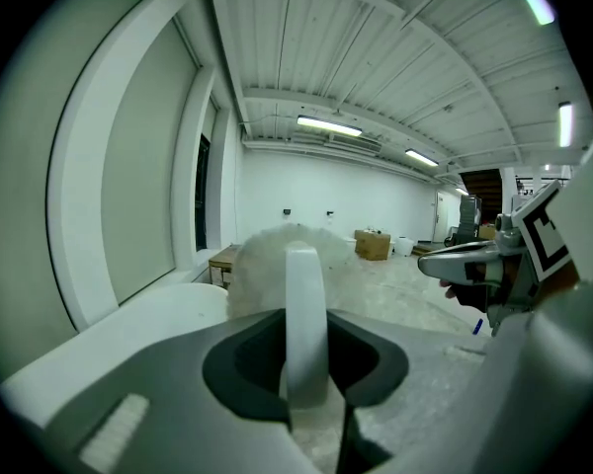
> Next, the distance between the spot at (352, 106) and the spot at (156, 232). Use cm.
Looks like 283.8 cm.
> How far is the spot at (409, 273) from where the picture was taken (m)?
Maybe 2.393 m.
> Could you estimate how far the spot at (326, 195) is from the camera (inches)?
Looks like 131.9 in.
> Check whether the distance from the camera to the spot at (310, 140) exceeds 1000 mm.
Yes
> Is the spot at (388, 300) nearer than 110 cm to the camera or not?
No
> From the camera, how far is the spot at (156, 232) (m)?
Roughly 0.875 m.
